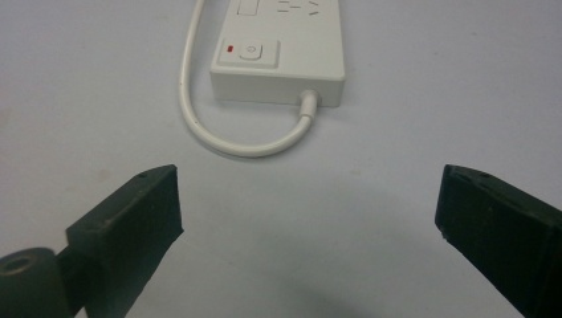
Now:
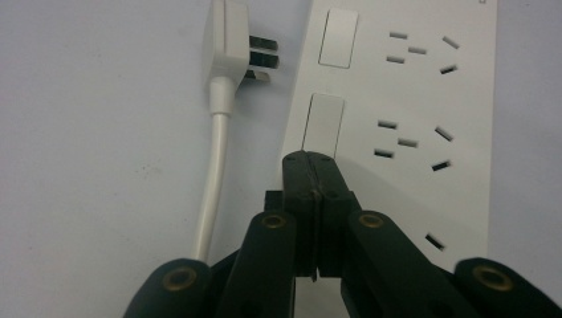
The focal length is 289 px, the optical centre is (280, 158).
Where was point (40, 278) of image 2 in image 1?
[89, 59]
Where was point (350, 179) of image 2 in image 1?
out of view
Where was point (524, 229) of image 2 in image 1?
[366, 26]
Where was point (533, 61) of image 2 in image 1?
out of view
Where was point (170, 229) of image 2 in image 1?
[173, 37]
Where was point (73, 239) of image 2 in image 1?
[111, 43]
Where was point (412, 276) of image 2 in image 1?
on the gripper
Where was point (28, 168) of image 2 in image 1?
[82, 20]
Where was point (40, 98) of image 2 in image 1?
out of view
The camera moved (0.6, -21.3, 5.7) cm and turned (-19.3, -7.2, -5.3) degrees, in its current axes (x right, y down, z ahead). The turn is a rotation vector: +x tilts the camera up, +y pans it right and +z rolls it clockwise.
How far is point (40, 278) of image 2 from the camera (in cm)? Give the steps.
Same point in image 1: (89, 59)
Lens distortion: small
Without the rotation = (89, 59) rotated by (19.3, 7.2, 5.3) degrees = (121, -75)
Shift in y = -75 - 278 = -353 px
Pixels from centre = -75 - 158 = -233 px
Depth = (focal length · move down - pixels from centre · move ahead) / shift = (289 · (-21.3) - (-233) · 5.7) / (-353) = (-6155.7 - (-1328.1)) / (-353) = -4827.6 / (-353) = 13.7 cm
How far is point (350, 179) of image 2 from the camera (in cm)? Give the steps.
Same point in image 1: out of view, so can't triangulate
Estimated depth ≈ 11.5 cm
